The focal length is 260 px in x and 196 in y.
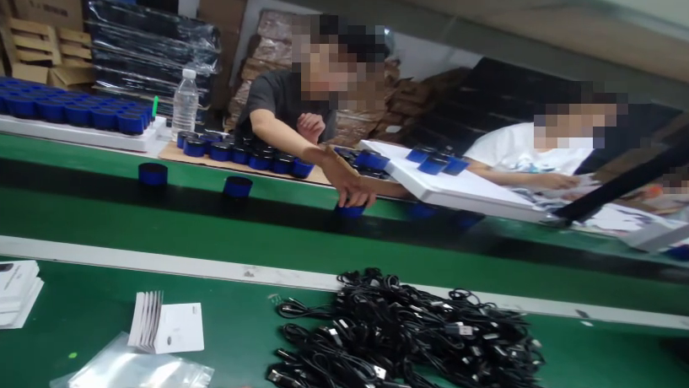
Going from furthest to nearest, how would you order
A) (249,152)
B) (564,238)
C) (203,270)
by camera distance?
(564,238) > (249,152) > (203,270)

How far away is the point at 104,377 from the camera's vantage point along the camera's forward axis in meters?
0.153

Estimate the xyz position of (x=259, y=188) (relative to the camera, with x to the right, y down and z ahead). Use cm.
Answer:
(-20.7, -2.6, 66.2)

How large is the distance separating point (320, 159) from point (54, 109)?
0.632 m

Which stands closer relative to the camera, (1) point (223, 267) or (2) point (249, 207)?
(1) point (223, 267)

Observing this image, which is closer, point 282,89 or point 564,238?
point 282,89

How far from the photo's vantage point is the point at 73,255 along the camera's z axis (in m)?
0.244

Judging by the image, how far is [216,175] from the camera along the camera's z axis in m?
0.650

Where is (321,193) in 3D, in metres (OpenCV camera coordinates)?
(-0.063, -0.004, 0.767)

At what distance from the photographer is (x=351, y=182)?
0.584 m

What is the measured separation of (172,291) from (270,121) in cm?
54.8

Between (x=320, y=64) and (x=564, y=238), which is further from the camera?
(x=564, y=238)

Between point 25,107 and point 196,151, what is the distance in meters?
0.398

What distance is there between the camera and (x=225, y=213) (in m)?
0.574

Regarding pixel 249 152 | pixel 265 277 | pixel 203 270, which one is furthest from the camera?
pixel 249 152

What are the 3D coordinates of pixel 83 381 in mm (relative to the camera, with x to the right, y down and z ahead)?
(-226, 226, 141)

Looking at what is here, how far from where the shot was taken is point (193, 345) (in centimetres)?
22.3

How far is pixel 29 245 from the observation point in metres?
0.229

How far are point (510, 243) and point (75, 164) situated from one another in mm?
1256

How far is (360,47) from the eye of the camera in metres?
0.828

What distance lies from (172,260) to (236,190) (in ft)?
0.928

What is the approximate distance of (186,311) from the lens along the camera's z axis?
0.254 metres

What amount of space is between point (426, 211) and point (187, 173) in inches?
26.20
